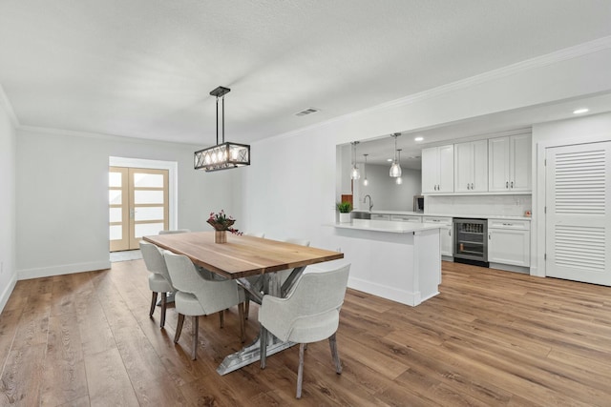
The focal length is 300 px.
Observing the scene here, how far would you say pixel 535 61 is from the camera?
8.42ft

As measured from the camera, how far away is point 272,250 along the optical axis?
276 centimetres

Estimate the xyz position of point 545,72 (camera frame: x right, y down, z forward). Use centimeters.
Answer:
(203, -111, 255)

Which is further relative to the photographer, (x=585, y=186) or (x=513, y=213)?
(x=513, y=213)

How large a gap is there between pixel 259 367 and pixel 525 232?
4.84 metres

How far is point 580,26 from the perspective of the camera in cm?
209

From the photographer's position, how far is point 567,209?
4465 millimetres

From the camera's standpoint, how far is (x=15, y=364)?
2.27 metres

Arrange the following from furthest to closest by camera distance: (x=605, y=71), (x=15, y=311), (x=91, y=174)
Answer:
1. (x=91, y=174)
2. (x=15, y=311)
3. (x=605, y=71)

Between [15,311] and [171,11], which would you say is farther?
[15,311]

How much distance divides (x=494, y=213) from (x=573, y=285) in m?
1.80

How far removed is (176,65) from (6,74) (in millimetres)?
1655

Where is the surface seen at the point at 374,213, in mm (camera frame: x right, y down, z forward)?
(1680, 255, 7320)

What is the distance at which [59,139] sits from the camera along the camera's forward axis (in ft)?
16.6

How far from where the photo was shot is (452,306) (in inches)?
136

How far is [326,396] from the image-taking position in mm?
1890

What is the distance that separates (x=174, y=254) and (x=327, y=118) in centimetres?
300

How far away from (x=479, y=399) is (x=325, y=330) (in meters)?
1.02

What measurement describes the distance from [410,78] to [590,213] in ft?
11.6

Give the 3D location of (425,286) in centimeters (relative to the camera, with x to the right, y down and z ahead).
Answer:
(146, 101, 368)

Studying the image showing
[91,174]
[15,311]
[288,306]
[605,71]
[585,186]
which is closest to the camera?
[288,306]

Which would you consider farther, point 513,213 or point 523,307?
point 513,213

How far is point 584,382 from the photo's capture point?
204 centimetres
